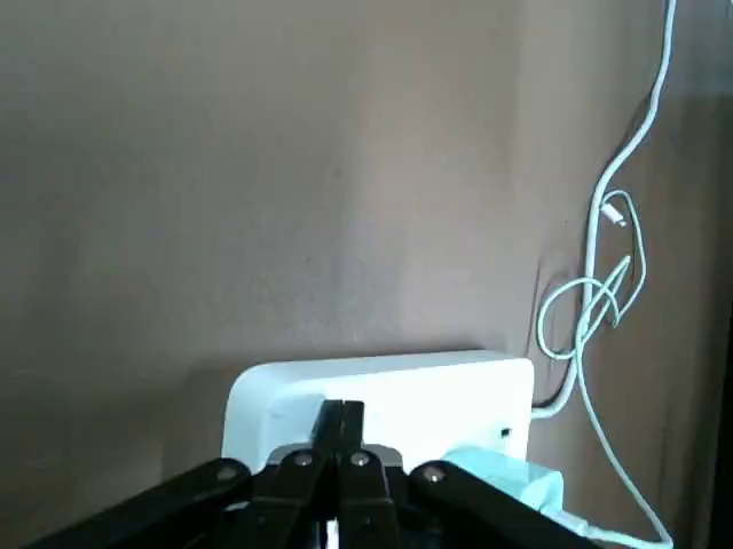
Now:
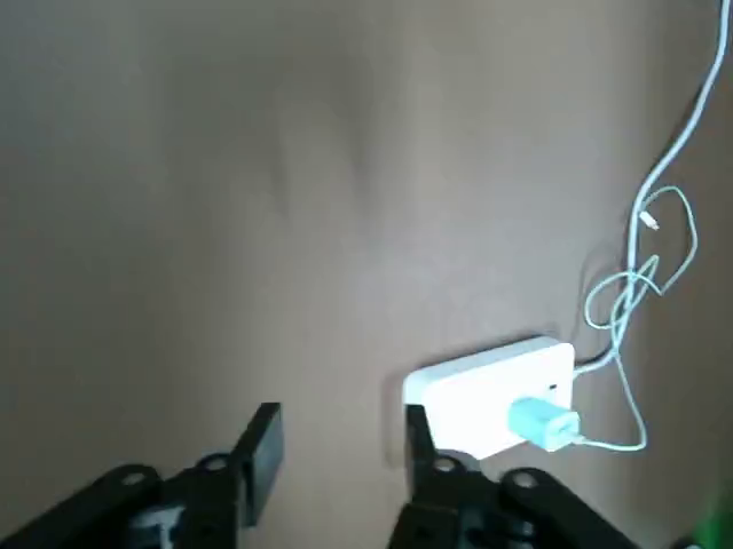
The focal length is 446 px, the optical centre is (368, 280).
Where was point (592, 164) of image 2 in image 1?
[555, 117]
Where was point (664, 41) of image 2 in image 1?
[624, 13]
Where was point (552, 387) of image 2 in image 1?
[504, 432]
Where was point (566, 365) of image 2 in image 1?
[524, 394]
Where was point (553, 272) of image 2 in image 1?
[505, 252]
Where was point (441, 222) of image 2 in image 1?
[344, 87]
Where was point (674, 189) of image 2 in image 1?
[625, 195]
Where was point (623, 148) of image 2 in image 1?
[586, 115]
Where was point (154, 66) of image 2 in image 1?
out of view
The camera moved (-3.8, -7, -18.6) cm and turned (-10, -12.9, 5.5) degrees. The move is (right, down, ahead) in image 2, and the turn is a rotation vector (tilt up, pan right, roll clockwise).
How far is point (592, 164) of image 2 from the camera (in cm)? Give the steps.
Match in image 1: (555, 117)
Lens distortion: small
With the camera's turn undone = (555, 117) rotated by (10, 12.9, -5.5) degrees = (689, -37)
Disparity in y = -37 − 164 = -201 px
Pixels from centre = -37 − 280 = -317 px
Depth = (focal length × move down − pixels from centre × move ahead) / disparity = (446 × (-7) − (-317) × (-18.6)) / (-201) = (-3122 − 5896.2) / (-201) = -9018.2 / (-201) = 44.9 cm
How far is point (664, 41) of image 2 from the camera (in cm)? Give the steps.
Match in image 1: (624, 13)
Lens distortion: small
With the camera's turn undone = (624, 13) rotated by (10, 12.9, -5.5) degrees = (796, -216)
Disparity in y = -216 − 41 = -257 px
Pixels from centre = -216 − 280 = -496 px
Depth = (focal length × move down − pixels from centre × move ahead) / disparity = (446 × (-7) − (-496) × (-18.6)) / (-257) = (-3122 − 9225.6) / (-257) = -12347.6 / (-257) = 48.0 cm
